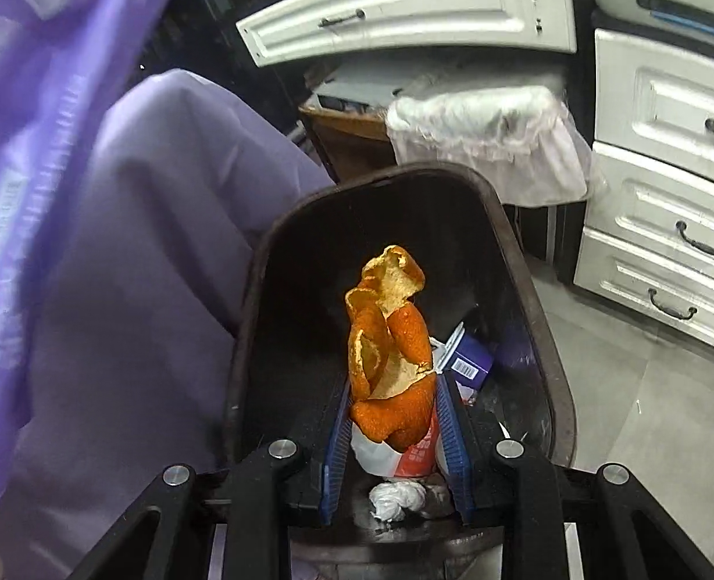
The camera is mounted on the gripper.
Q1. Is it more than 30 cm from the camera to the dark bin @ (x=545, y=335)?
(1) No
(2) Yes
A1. (1) No

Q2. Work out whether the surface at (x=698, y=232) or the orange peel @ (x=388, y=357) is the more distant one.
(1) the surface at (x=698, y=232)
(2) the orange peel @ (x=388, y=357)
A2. (1) the surface at (x=698, y=232)

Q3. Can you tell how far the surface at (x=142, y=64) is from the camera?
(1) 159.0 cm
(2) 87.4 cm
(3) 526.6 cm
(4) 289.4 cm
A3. (1) 159.0 cm

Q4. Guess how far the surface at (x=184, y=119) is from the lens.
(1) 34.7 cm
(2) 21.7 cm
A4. (2) 21.7 cm

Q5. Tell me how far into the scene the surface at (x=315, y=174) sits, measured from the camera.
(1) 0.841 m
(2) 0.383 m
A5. (2) 0.383 m

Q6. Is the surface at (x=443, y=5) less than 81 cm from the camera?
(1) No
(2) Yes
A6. (2) Yes

